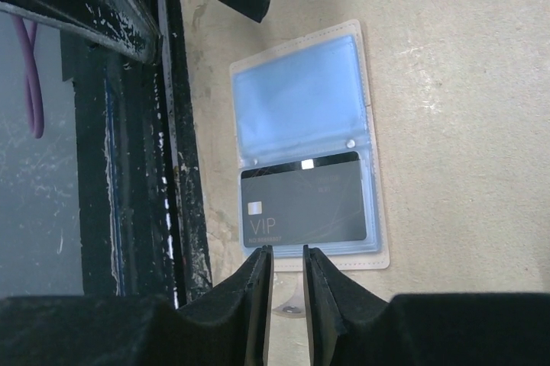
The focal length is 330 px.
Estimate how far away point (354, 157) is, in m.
0.206
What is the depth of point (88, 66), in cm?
33.4
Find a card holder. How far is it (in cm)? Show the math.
Position in the image: (301, 93)
Edges: (239, 158), (374, 143)
Span in the image = sqrt((374 - 239)^2 + (158 - 143)^2) = 136 px
Physical span ≈ 9.8 cm
Distance from the camera = focal length * physical span / span in the image = 330 * 9.8 / 136 = 23.8 cm
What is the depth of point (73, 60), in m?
0.345
